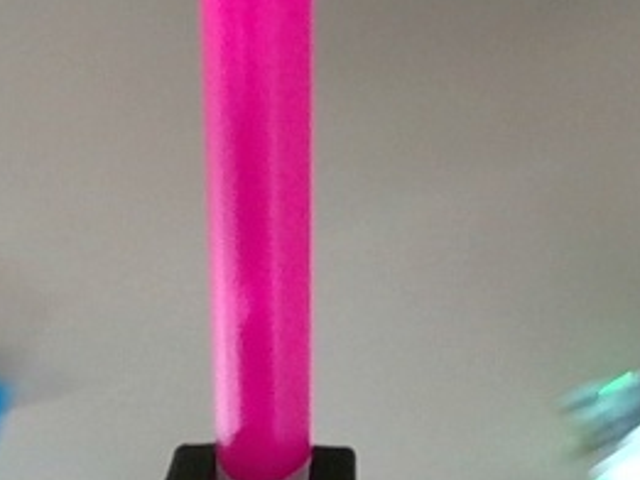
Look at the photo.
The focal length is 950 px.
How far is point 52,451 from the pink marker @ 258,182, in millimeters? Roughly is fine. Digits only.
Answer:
682
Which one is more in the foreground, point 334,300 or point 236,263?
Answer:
point 236,263
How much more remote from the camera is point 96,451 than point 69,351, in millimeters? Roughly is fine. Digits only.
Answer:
127
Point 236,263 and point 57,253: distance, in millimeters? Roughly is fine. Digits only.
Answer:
416
